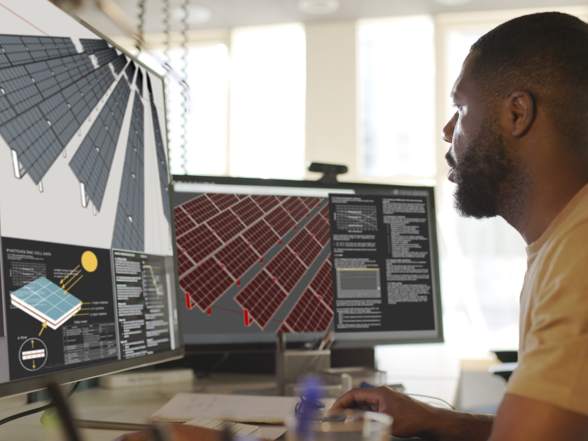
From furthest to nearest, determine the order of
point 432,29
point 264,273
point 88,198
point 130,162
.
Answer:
1. point 432,29
2. point 264,273
3. point 130,162
4. point 88,198

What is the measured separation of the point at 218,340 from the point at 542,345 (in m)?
0.75

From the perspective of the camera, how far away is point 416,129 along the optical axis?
4.23 metres

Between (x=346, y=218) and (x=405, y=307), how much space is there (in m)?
0.26

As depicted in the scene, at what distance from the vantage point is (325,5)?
399cm

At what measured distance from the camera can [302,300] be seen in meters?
1.19

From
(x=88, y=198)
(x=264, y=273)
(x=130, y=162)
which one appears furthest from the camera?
(x=264, y=273)

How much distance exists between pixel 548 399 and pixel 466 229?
361 centimetres

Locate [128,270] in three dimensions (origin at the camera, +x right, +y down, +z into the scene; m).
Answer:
(-0.26, 0.08, 0.81)

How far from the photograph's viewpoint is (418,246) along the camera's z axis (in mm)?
1270

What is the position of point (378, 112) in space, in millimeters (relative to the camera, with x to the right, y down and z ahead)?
(700, -894, 4278)

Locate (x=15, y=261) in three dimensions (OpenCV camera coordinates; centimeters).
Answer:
(-32, 5, 58)

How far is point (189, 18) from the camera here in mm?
4268

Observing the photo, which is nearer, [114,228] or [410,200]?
[114,228]

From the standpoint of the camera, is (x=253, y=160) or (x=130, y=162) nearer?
(x=130, y=162)

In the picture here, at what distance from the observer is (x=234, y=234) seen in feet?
3.91

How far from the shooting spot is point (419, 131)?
4230 millimetres

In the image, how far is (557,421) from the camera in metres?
0.52

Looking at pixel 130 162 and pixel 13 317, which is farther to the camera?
pixel 130 162

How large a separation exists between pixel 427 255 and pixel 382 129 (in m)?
3.12

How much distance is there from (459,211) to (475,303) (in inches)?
123

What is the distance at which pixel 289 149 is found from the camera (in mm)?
4344

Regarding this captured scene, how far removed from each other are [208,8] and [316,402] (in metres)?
3.87
